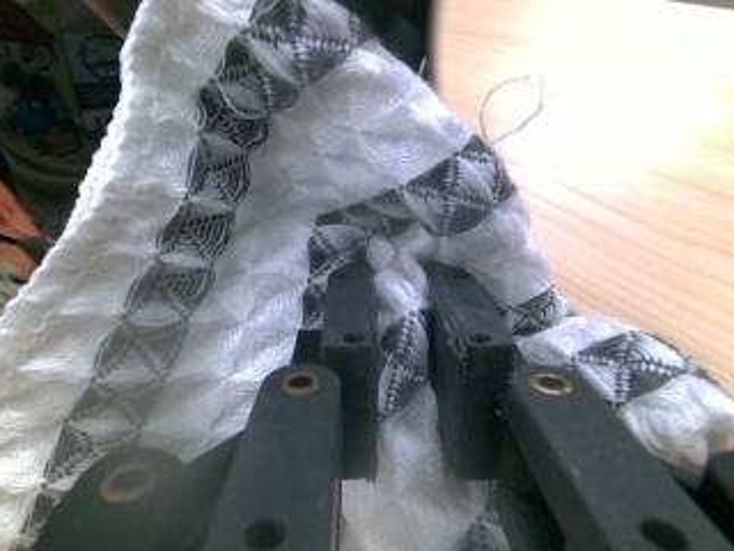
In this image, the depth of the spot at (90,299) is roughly 89 millimeters.
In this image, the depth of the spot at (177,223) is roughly 94 millimeters.
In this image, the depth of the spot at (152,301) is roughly 95 millimeters.
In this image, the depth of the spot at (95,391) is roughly 91 millimeters.
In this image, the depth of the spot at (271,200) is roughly 106 millimeters.
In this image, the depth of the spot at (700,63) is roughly 306 millimeters.
